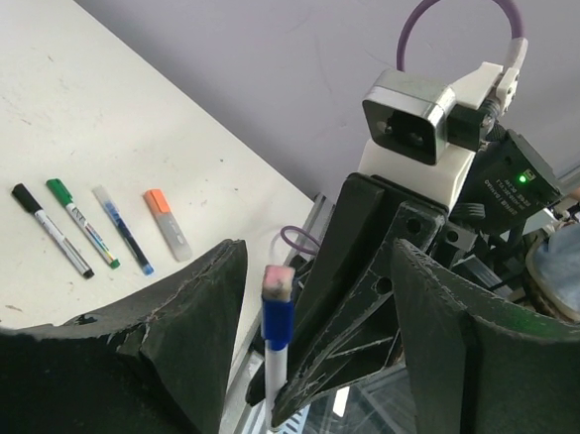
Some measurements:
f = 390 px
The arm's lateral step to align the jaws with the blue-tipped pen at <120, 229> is 10 inches to the left.
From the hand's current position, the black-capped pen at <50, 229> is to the left.
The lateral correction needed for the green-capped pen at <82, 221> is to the left.
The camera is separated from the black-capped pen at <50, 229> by 18 inches.
